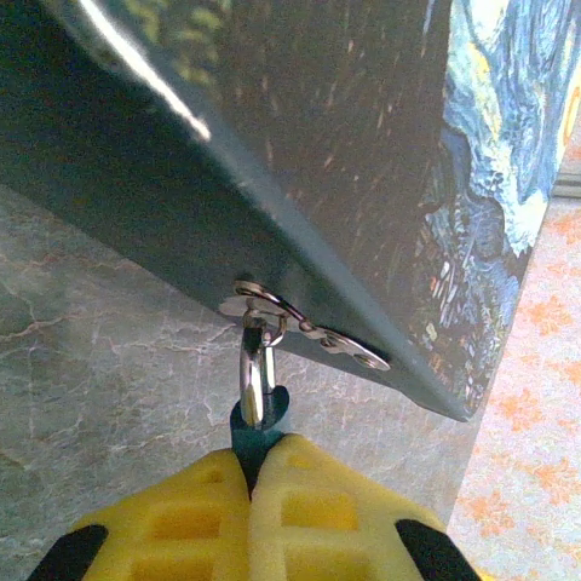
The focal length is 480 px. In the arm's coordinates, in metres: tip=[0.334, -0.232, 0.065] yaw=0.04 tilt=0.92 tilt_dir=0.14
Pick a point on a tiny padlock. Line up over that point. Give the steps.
Tiny padlock: pixel (260, 426)
Where the gripper would land: (92, 382)
Error right in the picture ≈ -0.001 m
Error up in the picture ≈ 0.012 m (as if seen from straight overhead; perspective puts the point's pixel below the landing spot)
Picture right, in the arm's axes = (cos(yaw), sin(yaw)) = (cos(0.04), sin(0.04)) = (0.999, 0.040)
Picture up, in the arm's axes = (-sin(yaw), cos(yaw)) = (-0.040, 0.999)
Move = error right * picture right + error up * picture up = -0.001 * (0.999, 0.040) + 0.012 * (-0.040, 0.999) = (-0.001, 0.012) m
New position = tip + move = (0.334, -0.232) + (-0.001, 0.012) = (0.333, -0.220) m
Length of the move = sqrt((-0.001)^2 + 0.012^2) = 0.012 m
Lined up before moving (within 0.02 m)? 0.012 < 0.02, so yes
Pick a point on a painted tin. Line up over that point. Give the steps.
Painted tin: pixel (373, 134)
Where the gripper would land: (92, 382)
Error right in the picture ≈ 0.002 m
Error up in the picture ≈ 0.063 m
Picture right, in the arm's axes = (cos(yaw), sin(yaw)) = (cos(0.04), sin(0.04)) = (0.999, 0.040)
Picture up, in the arm's axes = (-sin(yaw), cos(yaw)) = (-0.040, 0.999)
Move = error right * picture right + error up * picture up = 0.002 * (0.999, 0.040) + 0.063 * (-0.040, 0.999) = (-0.001, 0.063) m
New position = tip + move = (0.334, -0.232) + (-0.001, 0.063) = (0.333, -0.169) m
Length of the move = sqrt((-0.001)^2 + 0.063^2) = 0.063 m
Lined up before moving (within 0.02 m)? 0.063 >= 0.02, so no
